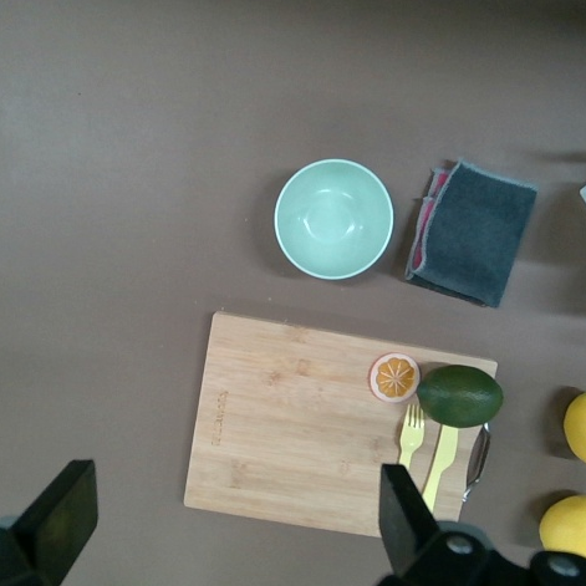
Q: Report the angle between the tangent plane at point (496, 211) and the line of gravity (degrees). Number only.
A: 84
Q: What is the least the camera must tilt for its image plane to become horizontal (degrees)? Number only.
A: 7
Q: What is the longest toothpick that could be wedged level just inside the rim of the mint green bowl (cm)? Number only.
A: 11
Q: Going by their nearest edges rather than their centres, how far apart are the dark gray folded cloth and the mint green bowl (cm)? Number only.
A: 3
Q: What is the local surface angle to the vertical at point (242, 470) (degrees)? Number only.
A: 90
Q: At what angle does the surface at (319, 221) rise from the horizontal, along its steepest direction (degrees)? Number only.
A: 5
